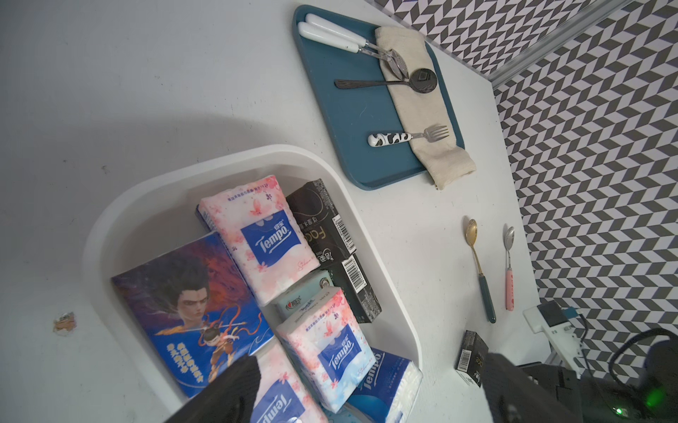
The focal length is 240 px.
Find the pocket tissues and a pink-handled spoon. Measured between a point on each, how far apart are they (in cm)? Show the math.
Pocket tissues: at (260, 234), depth ≈ 16.3 cm
Pink-handled spoon: at (509, 271), depth ≈ 51.0 cm
Difference across the image ≈ 40.8 cm
Depth difference = 51.0 - 16.3 = 34.7 cm
Distance = √(difference across the image² + depth difference²) = √(40.8² + 34.7²) = 53.6 cm
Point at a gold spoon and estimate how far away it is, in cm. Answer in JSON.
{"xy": [481, 271], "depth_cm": 43.3}
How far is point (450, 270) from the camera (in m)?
0.39
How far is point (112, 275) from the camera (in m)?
0.13
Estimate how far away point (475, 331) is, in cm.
40.3
